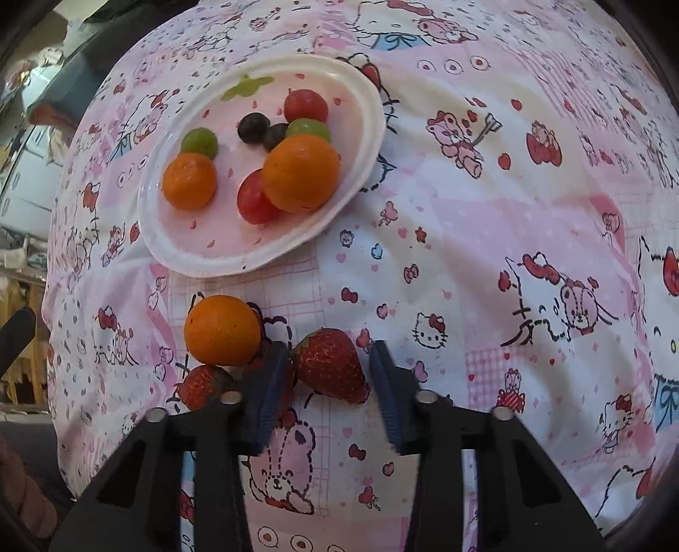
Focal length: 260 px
(1) At which pixel can you see an orange, and how far away, in cm? If something is missing from the image, reply "None".
Solution: (223, 330), 12.0 cm
(2) Give a pixel on the blanket, and its distance along the optical axis in cm. If something is missing from the image, reply "None".
Solution: (467, 221), 11.7 cm
(3) Point to a red strawberry, then give the depth in cm. If something is missing from the image, reply "None".
Solution: (329, 367), 11.0 cm
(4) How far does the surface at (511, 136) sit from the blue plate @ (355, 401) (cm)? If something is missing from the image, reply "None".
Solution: None
